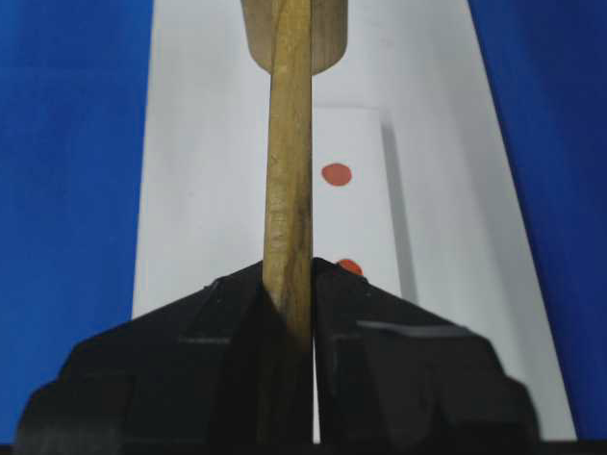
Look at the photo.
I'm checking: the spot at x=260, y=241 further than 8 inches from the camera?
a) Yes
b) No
a) Yes

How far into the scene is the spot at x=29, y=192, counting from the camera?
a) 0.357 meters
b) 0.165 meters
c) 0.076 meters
a) 0.357 meters

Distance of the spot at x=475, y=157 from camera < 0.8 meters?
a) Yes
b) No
a) Yes

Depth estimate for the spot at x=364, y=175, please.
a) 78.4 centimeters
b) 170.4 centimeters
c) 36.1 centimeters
c) 36.1 centimeters

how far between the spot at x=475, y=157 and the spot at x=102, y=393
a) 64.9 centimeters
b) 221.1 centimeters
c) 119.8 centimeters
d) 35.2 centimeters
d) 35.2 centimeters

